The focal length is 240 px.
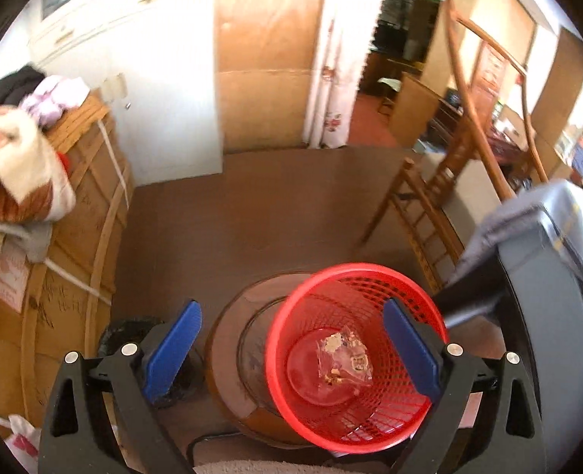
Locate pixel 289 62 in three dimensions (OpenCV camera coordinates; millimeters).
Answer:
(-15, -971, 1044)

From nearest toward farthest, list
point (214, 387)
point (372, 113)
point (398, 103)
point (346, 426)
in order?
1. point (346, 426)
2. point (214, 387)
3. point (398, 103)
4. point (372, 113)

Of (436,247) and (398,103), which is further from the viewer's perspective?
(398,103)

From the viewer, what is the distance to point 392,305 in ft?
0.335

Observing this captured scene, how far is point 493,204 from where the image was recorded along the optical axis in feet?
1.583

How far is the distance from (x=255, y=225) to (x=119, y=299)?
65.5 cm

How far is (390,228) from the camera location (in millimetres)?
1066

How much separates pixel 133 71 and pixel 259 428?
1121 mm

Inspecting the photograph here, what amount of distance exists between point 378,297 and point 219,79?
51.38 inches

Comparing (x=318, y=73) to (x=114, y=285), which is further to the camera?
(x=318, y=73)

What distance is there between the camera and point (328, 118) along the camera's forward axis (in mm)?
1367

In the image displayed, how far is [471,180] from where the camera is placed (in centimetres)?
52.7

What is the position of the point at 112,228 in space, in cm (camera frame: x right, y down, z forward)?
(-73.2, -3.1, 75.8)

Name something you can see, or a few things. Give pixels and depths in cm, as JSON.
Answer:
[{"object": "floral wrapper", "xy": [343, 359], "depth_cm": 28.8}, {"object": "red basket", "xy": [353, 422], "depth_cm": 22.0}]

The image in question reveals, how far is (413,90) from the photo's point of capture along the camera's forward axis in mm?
1542

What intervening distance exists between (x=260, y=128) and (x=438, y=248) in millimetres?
1229

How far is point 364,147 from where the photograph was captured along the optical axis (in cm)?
148.4

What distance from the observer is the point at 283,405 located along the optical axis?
16.7 centimetres
